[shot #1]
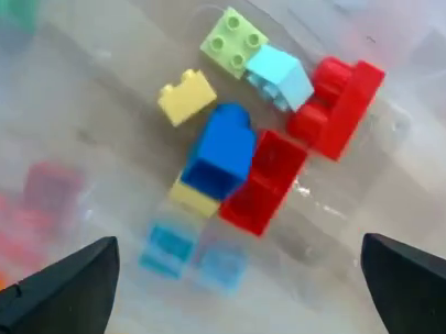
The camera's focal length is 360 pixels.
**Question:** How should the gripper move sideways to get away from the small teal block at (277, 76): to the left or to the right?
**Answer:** Left.

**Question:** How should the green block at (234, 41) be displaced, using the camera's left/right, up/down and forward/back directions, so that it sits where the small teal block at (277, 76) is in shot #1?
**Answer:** Right by 2.5 centimetres, then down by 2.5 centimetres, then back by 0.8 centimetres.

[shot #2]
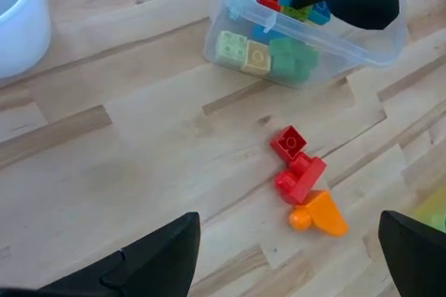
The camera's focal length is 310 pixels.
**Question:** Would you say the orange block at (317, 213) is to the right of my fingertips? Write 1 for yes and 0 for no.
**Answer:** 1

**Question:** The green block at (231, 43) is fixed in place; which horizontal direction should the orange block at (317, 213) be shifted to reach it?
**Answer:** Left.

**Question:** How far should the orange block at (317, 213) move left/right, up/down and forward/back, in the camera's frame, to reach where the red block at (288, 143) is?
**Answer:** Left by 3.6 centimetres, then up by 8.9 centimetres, then forward by 0.9 centimetres.

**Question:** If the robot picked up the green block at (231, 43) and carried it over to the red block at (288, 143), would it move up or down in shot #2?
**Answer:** Down.

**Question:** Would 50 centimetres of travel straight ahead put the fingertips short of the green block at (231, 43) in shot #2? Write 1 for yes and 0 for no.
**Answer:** 0

